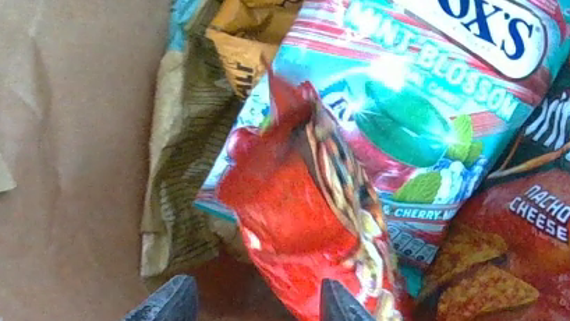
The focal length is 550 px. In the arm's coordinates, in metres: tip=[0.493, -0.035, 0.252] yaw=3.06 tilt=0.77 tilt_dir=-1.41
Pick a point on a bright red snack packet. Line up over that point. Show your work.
Bright red snack packet: pixel (304, 203)
Where the gripper would land: (315, 260)
Offset right in the image ~ -0.005 m
Offset up in the image ~ 0.020 m
Image right, in the arm's axes = (cos(yaw), sin(yaw)) = (cos(3.06), sin(3.06)) = (-0.997, 0.082)
Image up, in the arm's axes = (-sin(yaw), cos(yaw)) = (-0.082, -0.997)
Move = offset right * image right + offset up * image up = -0.005 * (-0.997, 0.082) + 0.020 * (-0.082, -0.997) = (0.003, -0.020) m
Goal = tip + move = (0.493, -0.035) + (0.003, -0.020) = (0.496, -0.055) m
Length of the move = sqrt(0.003**2 + (-0.020)**2) = 0.02022 m
Lined up already (within 0.02 m)? 0.02022 >= 0.02, so no
